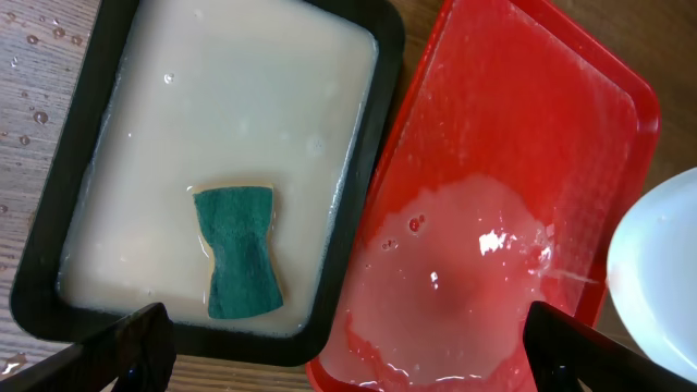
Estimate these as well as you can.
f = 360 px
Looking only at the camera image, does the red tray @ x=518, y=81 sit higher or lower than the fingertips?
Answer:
higher
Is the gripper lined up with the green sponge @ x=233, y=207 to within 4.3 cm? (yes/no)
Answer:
no
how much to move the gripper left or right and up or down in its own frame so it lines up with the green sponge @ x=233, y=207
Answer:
left by 8 cm; down by 4 cm
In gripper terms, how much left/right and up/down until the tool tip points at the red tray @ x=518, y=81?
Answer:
right by 17 cm; up by 2 cm
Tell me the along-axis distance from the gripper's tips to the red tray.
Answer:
29 cm
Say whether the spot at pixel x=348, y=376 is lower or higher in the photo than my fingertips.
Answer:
lower
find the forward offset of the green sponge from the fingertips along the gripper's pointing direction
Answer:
15 cm
